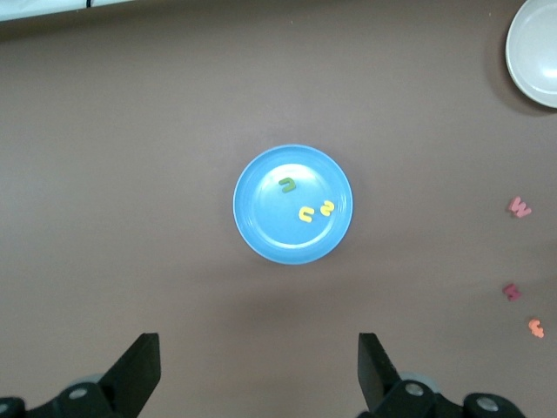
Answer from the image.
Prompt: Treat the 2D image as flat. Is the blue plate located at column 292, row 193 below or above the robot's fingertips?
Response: above

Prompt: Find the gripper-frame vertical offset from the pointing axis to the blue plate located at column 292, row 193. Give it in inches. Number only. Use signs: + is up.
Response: 2.3

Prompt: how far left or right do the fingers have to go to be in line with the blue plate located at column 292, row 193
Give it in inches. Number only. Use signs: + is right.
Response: 1.1

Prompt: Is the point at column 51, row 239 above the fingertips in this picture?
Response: yes

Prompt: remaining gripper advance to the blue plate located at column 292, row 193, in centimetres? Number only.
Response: 41.4

